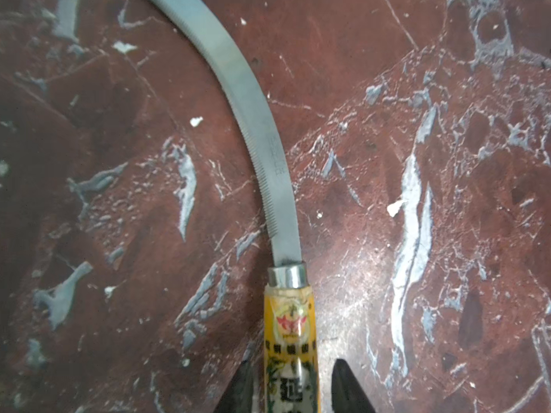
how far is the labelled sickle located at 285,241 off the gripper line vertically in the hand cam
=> 3.0 centimetres up
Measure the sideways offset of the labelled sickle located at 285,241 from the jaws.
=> 0.3 centimetres left
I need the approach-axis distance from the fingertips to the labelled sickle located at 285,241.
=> 3.6 centimetres
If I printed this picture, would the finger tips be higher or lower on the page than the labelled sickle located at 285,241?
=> lower
